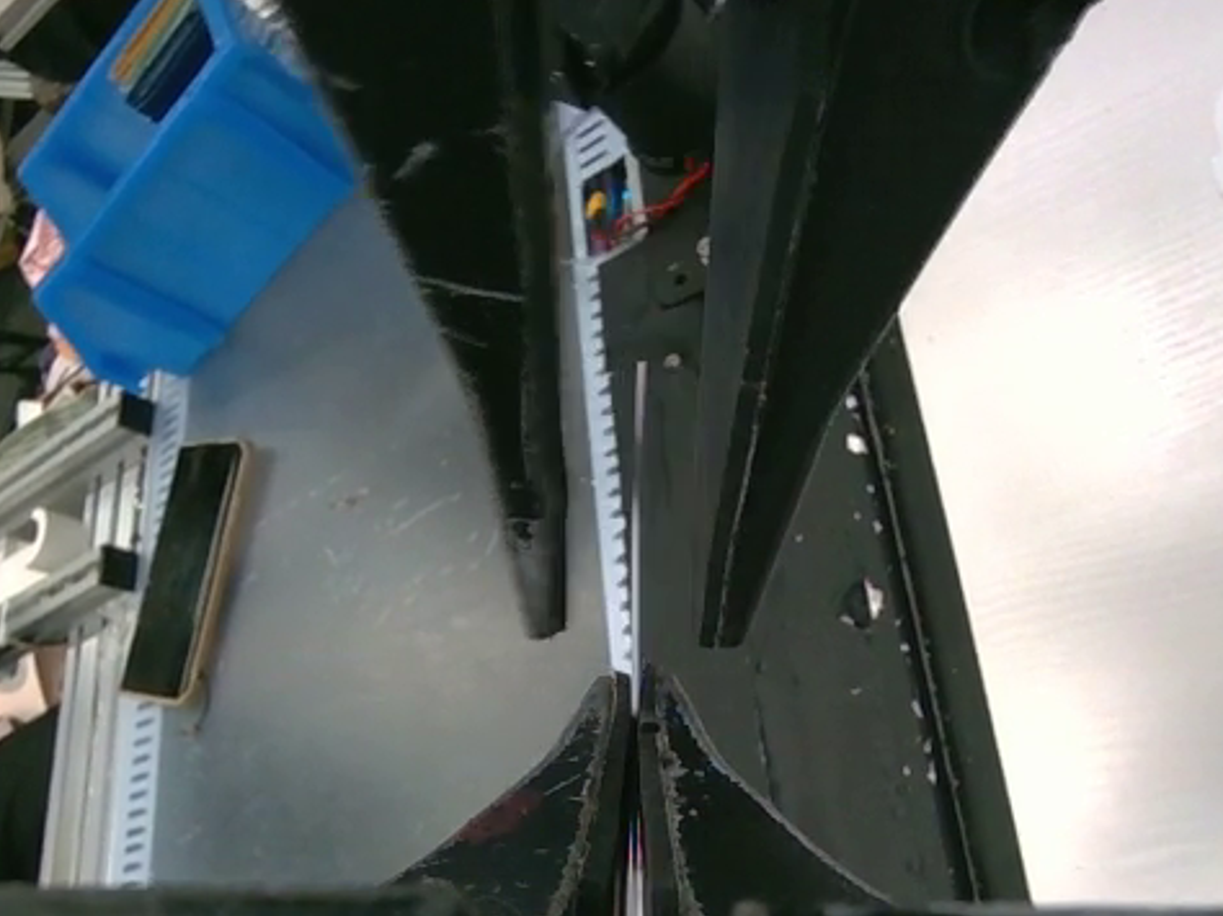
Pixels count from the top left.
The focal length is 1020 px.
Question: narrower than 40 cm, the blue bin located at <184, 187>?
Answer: yes

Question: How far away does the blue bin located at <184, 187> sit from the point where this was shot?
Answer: Depth: 59.5 cm.

